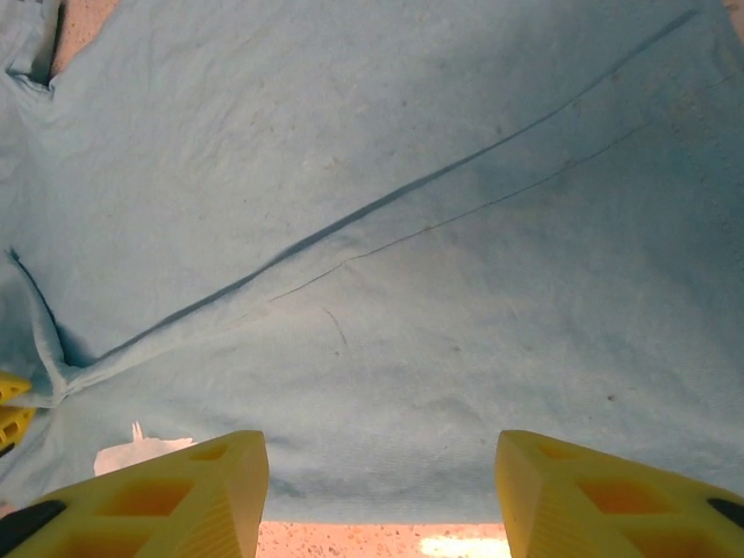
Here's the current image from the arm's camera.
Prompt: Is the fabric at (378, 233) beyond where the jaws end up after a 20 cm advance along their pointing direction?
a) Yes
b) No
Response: b) No

